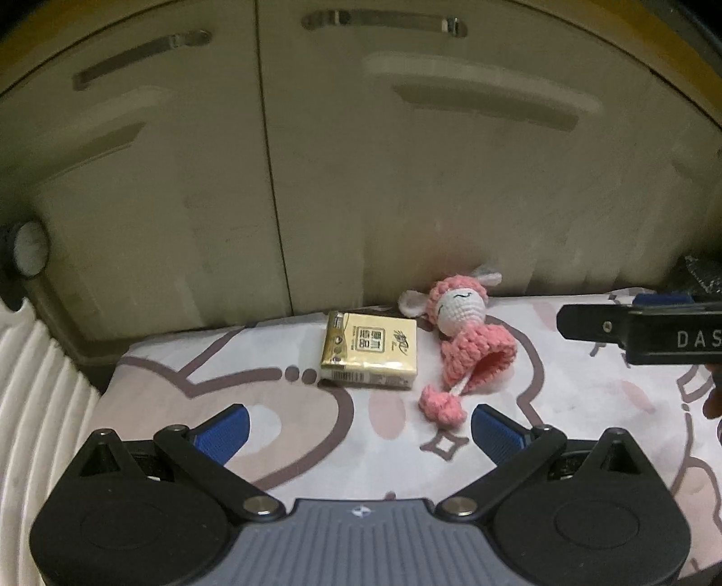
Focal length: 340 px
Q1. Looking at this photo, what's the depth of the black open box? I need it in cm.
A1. I don't see a black open box.

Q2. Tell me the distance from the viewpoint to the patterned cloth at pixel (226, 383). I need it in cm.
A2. Somewhere near 25 cm.

